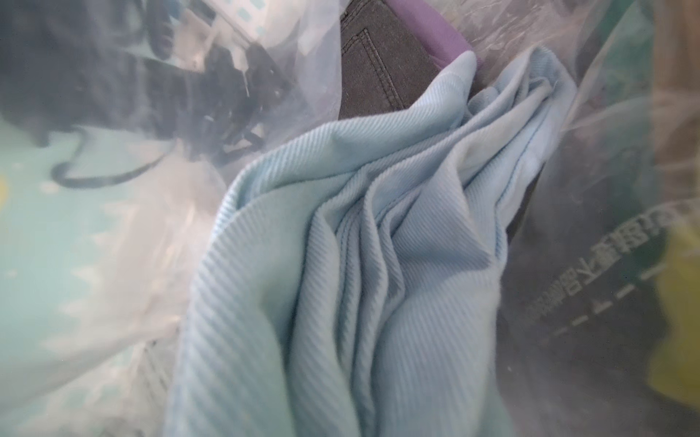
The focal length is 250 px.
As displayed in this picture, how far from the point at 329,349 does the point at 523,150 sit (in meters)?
0.13

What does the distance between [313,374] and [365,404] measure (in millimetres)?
15

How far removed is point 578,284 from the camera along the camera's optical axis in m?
0.14

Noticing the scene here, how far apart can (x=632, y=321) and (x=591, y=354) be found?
2.5 cm

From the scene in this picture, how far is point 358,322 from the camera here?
3.03 inches

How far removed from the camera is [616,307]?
130 mm

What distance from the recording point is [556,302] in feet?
0.48

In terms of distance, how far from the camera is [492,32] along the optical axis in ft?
0.70

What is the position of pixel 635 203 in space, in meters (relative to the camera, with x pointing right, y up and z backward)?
(0.160, 0.004, -0.135)

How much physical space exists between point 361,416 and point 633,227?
175 mm

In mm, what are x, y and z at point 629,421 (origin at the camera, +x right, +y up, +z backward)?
(138, -95, -118)

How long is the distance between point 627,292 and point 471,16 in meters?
0.24

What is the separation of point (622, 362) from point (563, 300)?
0.107 feet

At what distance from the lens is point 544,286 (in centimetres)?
15.0

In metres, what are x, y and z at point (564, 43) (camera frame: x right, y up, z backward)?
(0.159, 0.113, -0.176)

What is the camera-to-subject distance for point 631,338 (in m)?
0.12

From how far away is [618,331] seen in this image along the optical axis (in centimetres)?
12.8

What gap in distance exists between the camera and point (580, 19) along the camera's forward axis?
174 mm

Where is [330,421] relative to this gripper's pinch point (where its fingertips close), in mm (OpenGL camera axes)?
(-4, 6, 39)
